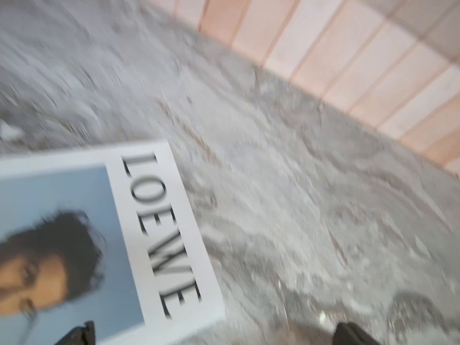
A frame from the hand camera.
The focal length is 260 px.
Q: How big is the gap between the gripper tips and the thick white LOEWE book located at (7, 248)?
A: 159 mm
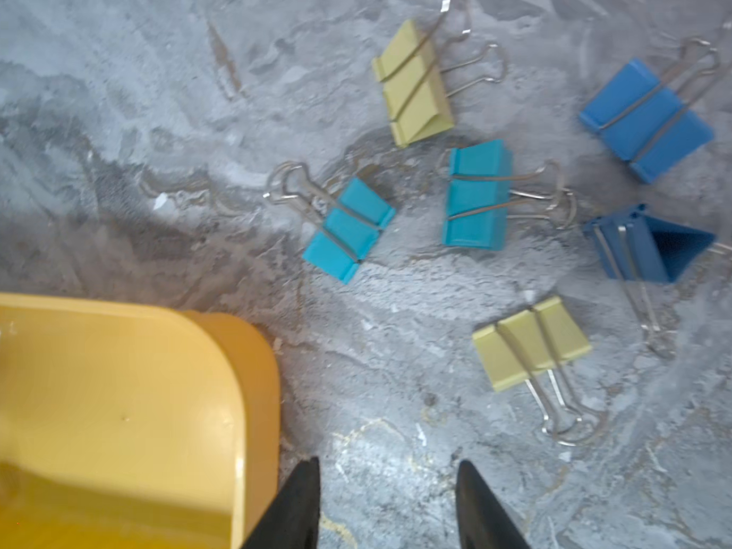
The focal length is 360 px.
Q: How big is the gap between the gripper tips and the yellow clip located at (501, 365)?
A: 108 mm
